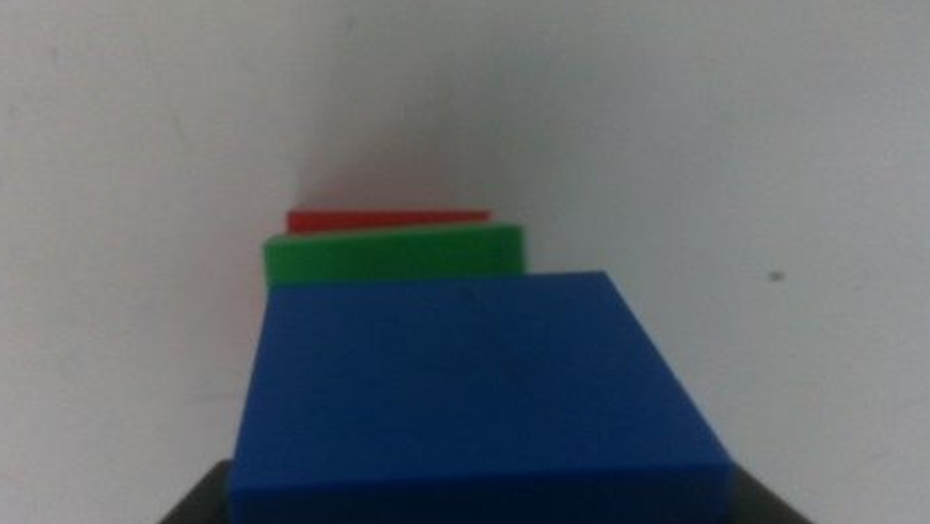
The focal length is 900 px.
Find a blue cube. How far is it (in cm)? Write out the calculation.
Location: (480, 477)
Edge pixels: (235, 459), (727, 459)
Span in the image = 727 − 235 = 492 px
Real span ≈ 5.9 cm
Distance from the camera = focal length × real span / span in the image = 900 × 5.9 / 492 = 10.8 cm
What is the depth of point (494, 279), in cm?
16.5
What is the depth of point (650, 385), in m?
0.122
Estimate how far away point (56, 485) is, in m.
0.263
